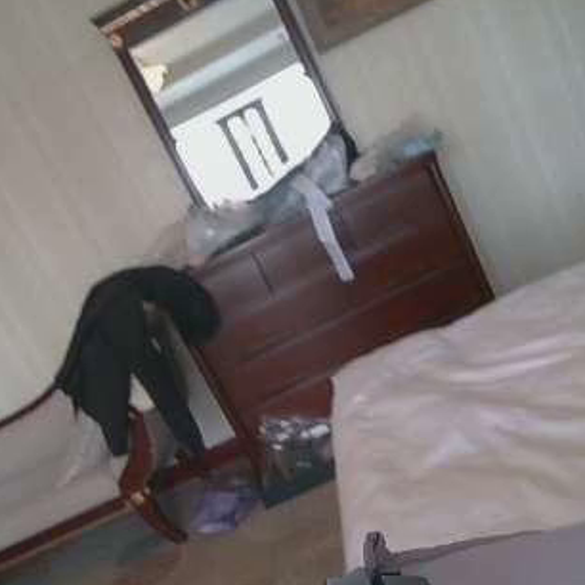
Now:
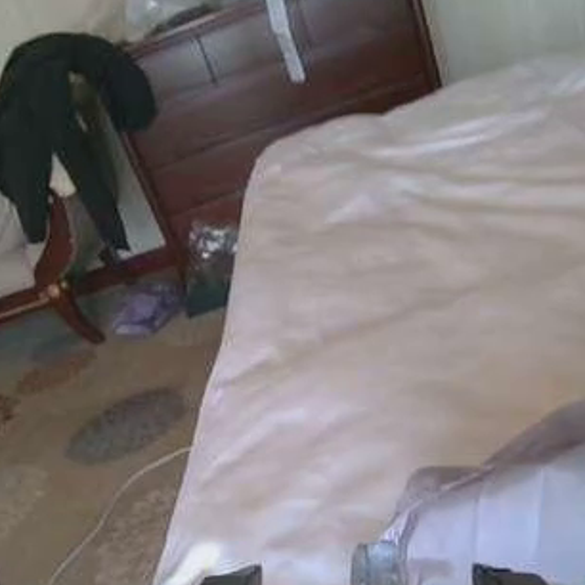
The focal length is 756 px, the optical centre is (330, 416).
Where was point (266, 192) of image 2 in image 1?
[356, 426]
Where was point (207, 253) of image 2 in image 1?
[277, 444]
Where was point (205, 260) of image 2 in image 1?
[277, 452]
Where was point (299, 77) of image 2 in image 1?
[347, 276]
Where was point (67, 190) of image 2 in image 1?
[146, 405]
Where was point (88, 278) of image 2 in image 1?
[166, 475]
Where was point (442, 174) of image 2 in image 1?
[524, 405]
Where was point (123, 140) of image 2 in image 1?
[192, 353]
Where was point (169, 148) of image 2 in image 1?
[234, 353]
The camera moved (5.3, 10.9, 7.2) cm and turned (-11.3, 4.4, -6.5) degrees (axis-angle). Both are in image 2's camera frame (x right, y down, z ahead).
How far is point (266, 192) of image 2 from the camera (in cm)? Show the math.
Same point in image 1: (356, 426)
Lens distortion: small
With the camera's turn undone = (356, 426) rotated by (11.3, -4.4, 6.5) degrees = (305, 275)
Parallax in y = 275 - 192 = 83 px
Pixels from centre = 275 - 416 = -141 px
Depth = (focal length · move down - pixels from centre · move ahead) / parallax = (756 · 10.9 - (-141) · 7.2) / 83 = (8240.4 - (-1015.2)) / 83 = 9255.6 / 83 = 111.5 cm
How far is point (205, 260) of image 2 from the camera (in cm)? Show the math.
Same point in image 1: (277, 452)
Lens distortion: small
With the camera's turn undone = (277, 452) rotated by (11.3, -4.4, 6.5) degrees = (222, 292)
Parallax in y = 292 - 260 = 32 px
Pixels from centre = 292 - 416 = -124 px
Depth = (focal length · move down - pixels from centre · move ahead) / parallax = (756 · 10.9 - (-124) · 7.2) / 32 = (8240.4 - (-892.8)) / 32 = 9133.2 / 32 = 285.4 cm
